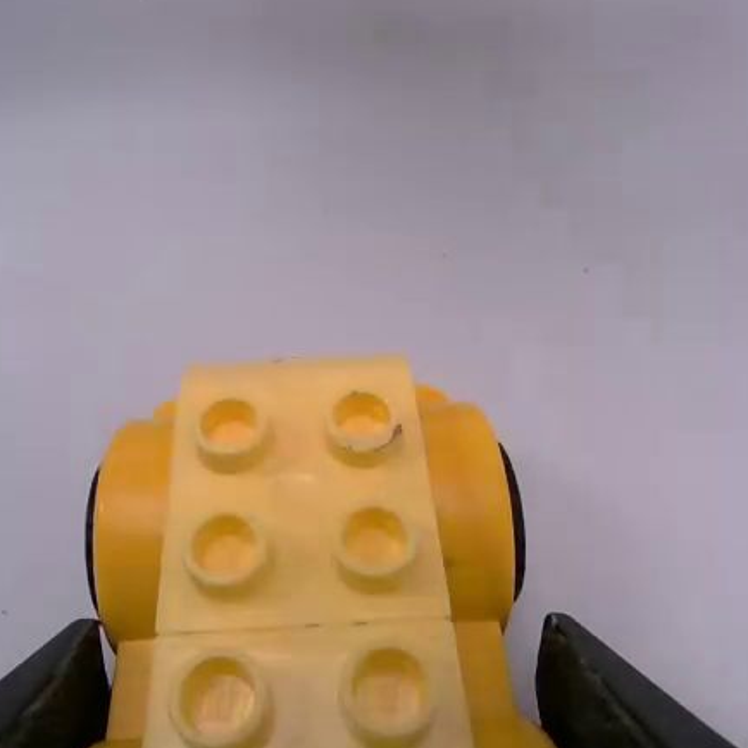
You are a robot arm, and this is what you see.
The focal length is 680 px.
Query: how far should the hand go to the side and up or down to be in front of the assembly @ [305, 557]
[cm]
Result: Left 0.2 centimeters; up 2.7 centimeters.
